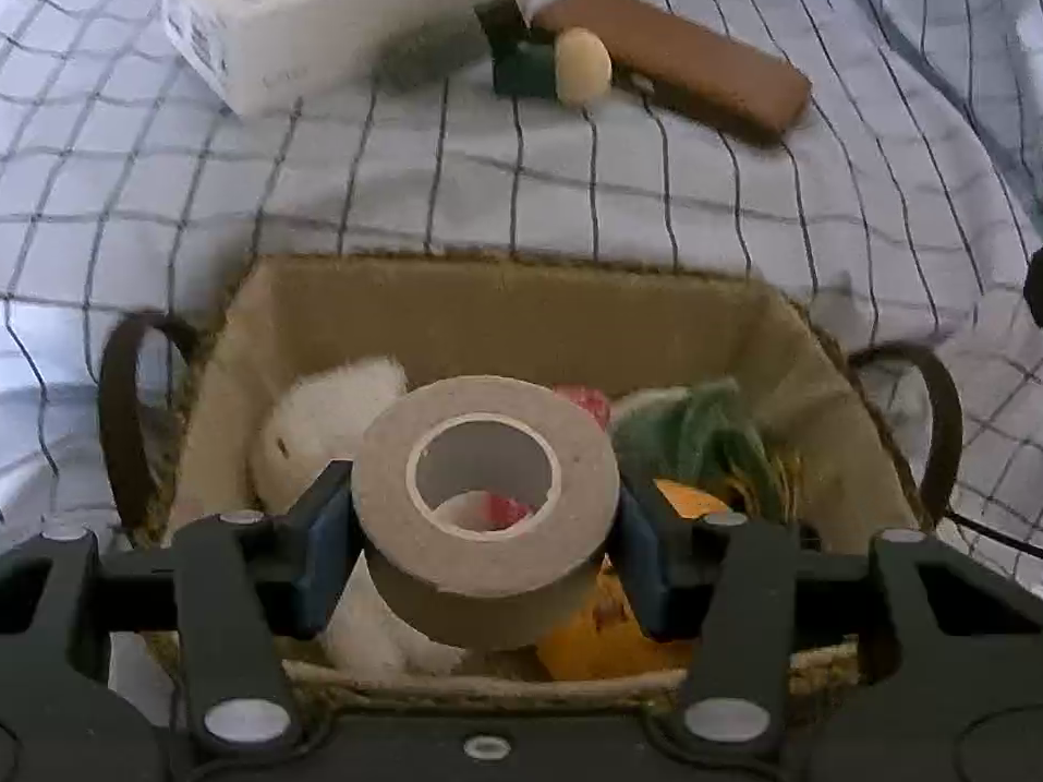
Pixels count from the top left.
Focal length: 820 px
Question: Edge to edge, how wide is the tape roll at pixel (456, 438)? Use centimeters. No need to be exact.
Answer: 4 cm wide.

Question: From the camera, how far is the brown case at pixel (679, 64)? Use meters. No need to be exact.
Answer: Looks like 0.40 m.

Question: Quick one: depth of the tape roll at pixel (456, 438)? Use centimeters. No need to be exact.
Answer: The depth is 14 cm.

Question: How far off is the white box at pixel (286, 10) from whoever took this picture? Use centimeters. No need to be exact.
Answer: Estimated at 33 cm.

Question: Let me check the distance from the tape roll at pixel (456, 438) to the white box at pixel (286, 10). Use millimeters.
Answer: About 260 mm.

